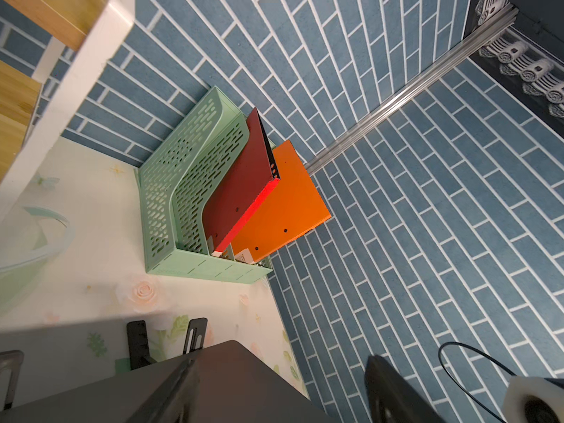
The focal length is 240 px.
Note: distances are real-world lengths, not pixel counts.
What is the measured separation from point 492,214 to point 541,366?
31.4 centimetres

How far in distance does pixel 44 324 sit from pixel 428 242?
785 millimetres

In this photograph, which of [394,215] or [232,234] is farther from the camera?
[394,215]

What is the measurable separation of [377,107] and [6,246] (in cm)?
86.5

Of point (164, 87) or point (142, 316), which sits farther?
point (164, 87)

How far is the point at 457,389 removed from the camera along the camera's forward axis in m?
0.544

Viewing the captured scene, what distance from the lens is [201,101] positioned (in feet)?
1.639

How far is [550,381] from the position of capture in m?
0.131

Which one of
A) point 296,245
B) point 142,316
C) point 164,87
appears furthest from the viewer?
point 296,245

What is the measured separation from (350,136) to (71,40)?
0.756 meters

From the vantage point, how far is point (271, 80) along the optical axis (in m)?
0.553

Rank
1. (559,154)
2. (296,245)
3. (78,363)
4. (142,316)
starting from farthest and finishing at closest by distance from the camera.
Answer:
(296,245), (559,154), (142,316), (78,363)

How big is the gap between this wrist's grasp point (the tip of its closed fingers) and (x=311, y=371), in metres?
0.784

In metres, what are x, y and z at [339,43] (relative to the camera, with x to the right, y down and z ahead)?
(0.127, -0.343, 0.541)

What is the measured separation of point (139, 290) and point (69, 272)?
0.106 m

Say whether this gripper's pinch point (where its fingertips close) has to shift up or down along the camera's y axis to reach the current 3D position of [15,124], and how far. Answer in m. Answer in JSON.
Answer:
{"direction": "up", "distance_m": 0.138}

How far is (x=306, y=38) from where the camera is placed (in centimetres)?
50.6

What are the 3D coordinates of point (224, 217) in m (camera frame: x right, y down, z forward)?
(-0.123, 0.015, 0.503)

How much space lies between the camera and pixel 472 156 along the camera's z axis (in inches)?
24.56

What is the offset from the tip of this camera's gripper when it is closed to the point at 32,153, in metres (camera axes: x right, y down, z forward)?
(-0.164, -0.091, 0.067)

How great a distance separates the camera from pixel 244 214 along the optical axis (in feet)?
1.488

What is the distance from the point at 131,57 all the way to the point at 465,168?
782 mm

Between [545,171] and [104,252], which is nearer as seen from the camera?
[104,252]

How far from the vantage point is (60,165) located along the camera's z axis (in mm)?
430

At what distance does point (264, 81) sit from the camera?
550 mm

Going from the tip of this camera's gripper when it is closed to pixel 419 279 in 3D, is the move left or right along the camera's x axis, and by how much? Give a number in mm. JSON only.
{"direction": "right", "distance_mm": 372}

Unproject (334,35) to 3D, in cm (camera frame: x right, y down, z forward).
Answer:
(11.2, -34.6, 52.3)
